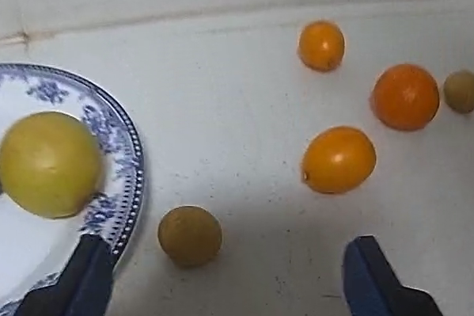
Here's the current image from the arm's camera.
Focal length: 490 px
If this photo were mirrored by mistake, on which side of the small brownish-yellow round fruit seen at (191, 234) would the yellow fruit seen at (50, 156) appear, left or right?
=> right
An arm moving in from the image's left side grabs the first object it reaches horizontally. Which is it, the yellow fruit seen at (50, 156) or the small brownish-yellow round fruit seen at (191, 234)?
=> the yellow fruit
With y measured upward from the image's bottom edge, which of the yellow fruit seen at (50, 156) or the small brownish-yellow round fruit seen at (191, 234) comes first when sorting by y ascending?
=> the small brownish-yellow round fruit
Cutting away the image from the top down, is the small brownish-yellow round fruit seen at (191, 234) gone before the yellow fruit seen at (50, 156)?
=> no
